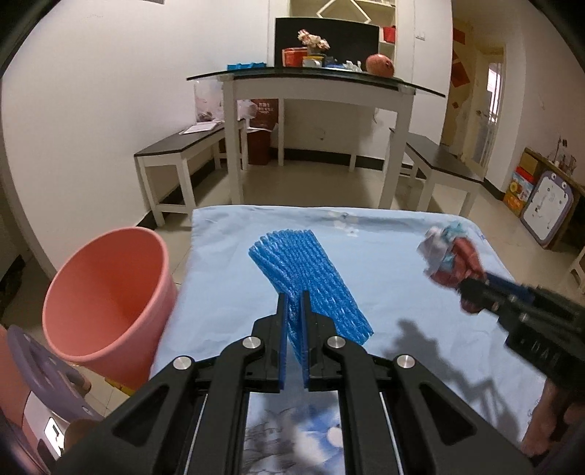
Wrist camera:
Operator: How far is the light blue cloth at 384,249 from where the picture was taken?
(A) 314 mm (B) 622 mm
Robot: A
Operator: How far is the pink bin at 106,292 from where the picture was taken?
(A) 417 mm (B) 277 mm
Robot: B
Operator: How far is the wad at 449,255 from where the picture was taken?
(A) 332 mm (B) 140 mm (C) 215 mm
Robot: B
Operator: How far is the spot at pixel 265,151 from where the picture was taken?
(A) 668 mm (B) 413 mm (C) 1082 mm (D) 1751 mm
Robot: D
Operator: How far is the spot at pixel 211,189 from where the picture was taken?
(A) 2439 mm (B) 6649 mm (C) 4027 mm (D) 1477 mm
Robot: D
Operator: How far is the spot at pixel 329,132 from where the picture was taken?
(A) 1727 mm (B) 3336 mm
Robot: A
